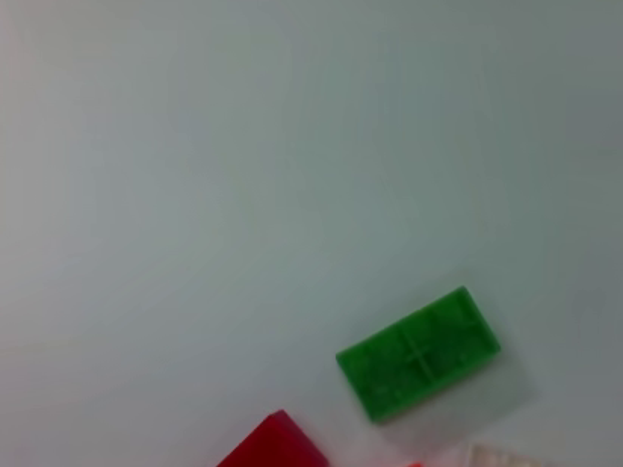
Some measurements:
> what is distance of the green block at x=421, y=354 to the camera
197 millimetres
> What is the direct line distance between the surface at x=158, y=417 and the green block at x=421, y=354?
57 millimetres
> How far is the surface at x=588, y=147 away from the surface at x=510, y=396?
63 millimetres
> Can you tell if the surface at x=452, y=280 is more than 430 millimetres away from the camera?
no
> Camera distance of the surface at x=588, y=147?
214 millimetres
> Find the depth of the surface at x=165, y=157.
215 millimetres
